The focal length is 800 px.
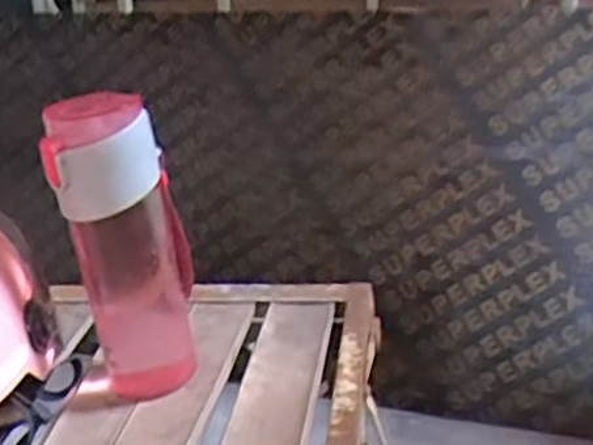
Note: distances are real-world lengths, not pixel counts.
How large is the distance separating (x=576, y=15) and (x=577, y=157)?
0.317m

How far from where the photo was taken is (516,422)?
127.1 cm

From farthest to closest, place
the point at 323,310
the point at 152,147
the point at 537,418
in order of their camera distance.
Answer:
1. the point at 537,418
2. the point at 323,310
3. the point at 152,147

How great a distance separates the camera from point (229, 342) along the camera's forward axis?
2.208 feet

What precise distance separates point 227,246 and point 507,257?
0.470 m

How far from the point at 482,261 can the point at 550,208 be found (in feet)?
0.456

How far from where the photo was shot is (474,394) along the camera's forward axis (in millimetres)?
1289

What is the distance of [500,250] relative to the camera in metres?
1.299

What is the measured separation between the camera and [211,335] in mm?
672

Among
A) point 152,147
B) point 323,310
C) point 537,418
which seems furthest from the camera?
point 537,418

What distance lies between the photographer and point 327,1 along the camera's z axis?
164.8 centimetres

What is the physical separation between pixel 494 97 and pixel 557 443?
22.31 inches

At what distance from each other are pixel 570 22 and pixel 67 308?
1071 mm

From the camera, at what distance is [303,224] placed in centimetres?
134.0

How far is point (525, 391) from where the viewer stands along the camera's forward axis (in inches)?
49.73

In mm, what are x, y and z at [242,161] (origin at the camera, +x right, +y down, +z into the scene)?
(-94, -107, 1398)

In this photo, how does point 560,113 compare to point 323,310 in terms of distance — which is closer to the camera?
point 323,310

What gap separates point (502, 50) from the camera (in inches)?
50.89

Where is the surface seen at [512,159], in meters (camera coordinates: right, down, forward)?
(0.358, -0.105, 1.313)

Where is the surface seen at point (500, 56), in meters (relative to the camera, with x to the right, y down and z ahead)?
(0.336, -0.273, 1.304)

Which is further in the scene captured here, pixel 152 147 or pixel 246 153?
pixel 246 153

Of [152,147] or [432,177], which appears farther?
[432,177]

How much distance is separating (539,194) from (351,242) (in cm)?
32.1
